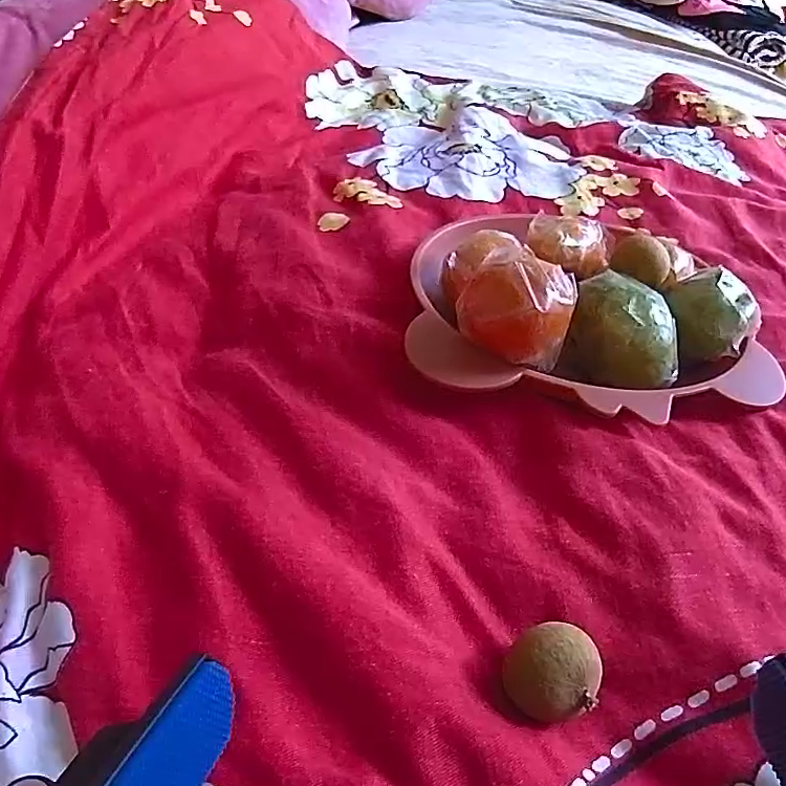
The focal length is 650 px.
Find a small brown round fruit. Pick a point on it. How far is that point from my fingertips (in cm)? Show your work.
Where the fingertips would meet: pixel (487, 657), depth ~ 13.1 cm
Small brown round fruit: pixel (551, 685), depth ~ 16.2 cm
Ahead = object depth - fingertip depth = 16.2 - 13.1 = 3.1 cm
Right of the fingertips ~ 1.7 cm
Down from the fingertips ~ 1.6 cm
Distance = sqrt(ahead**2 + right**2 + down**2) = sqrt(3.1**2 + 1.7**2 + 1.6**2) = 3.9 cm
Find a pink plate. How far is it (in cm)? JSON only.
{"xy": [752, 388], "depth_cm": 24.9}
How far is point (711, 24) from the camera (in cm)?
129.9
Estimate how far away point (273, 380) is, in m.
0.23
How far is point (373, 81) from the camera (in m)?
0.49
